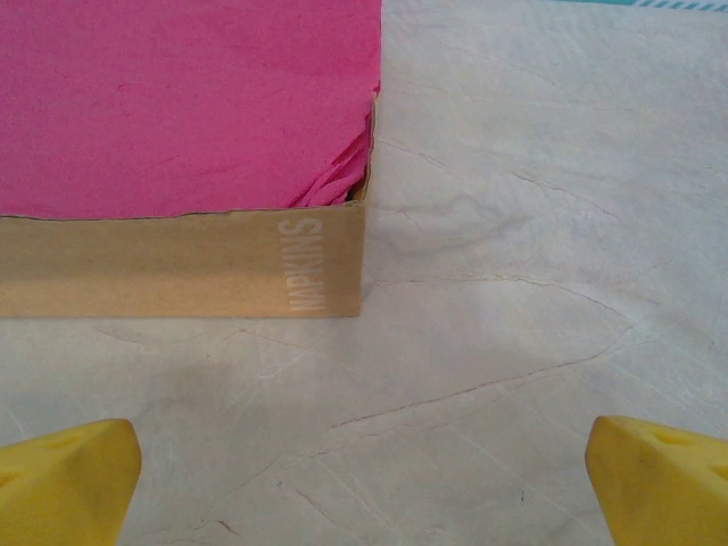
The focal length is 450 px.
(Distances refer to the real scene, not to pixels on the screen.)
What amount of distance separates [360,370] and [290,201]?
0.203ft

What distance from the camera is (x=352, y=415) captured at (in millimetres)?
144

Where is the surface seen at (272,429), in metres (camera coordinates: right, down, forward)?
(-0.027, 0.049, 0.140)

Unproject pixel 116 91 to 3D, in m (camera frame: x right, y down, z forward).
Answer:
(-0.095, -0.072, 0.174)

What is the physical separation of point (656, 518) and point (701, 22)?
15.56 inches

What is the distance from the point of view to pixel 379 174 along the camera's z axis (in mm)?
213

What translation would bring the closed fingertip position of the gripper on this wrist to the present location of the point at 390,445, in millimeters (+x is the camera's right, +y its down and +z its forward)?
(10, 18, 46)

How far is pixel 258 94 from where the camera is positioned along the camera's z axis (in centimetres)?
17.6

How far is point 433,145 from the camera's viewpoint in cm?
22.8

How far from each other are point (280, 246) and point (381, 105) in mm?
151

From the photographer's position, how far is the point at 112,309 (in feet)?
0.506

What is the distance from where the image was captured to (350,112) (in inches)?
6.27

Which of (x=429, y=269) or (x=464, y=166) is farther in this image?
(x=464, y=166)

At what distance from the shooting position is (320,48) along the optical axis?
0.625ft

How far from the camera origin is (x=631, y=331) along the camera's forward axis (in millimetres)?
166

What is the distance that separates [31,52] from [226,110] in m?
0.094

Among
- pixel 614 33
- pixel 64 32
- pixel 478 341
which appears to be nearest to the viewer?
pixel 478 341

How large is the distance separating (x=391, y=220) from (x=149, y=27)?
141 millimetres

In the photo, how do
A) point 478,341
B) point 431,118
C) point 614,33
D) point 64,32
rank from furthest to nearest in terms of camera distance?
point 614,33, point 431,118, point 64,32, point 478,341

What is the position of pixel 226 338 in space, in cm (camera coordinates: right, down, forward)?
(-4.6, 2.3, 15.9)

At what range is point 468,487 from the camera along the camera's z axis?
132 mm

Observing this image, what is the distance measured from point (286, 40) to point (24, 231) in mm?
132

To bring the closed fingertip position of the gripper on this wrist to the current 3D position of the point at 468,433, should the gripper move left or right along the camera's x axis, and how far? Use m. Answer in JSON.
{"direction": "right", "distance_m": 0.034}

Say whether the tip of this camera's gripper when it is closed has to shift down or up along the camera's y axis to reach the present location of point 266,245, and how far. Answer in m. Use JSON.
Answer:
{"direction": "up", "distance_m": 0.044}

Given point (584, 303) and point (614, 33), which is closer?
point (584, 303)

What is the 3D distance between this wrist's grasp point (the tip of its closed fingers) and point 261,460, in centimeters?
5.6

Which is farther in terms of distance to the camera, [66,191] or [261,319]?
[261,319]
